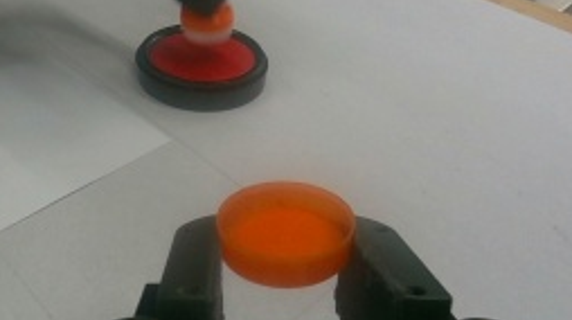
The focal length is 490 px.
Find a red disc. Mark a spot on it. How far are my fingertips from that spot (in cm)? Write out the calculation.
Where the fingertips would meet: at (276, 257), depth ≈ 11.2 cm
Red disc: at (183, 59), depth ≈ 25.1 cm
Forward = object depth - fingertip depth = 25.1 - 11.2 = 13.9 cm
Right of the fingertips ≈ -3.7 cm
Down from the fingertips ≈ -9.4 cm
Total distance = sqrt(forward^2 + right^2 + down^2) = sqrt(13.9^2 + (-3.7)^2 + (-9.4)^2) = 17.2 cm
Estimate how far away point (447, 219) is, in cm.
20.4
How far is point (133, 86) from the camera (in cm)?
25.3
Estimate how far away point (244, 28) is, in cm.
30.8
